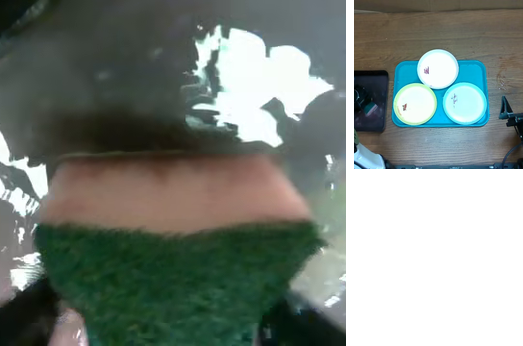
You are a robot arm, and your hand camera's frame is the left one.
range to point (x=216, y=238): 6 cm.
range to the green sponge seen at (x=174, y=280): 6 cm.
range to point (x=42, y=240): 6 cm.
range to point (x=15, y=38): 6 cm.
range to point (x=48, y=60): 6 cm.
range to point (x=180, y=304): 6 cm.
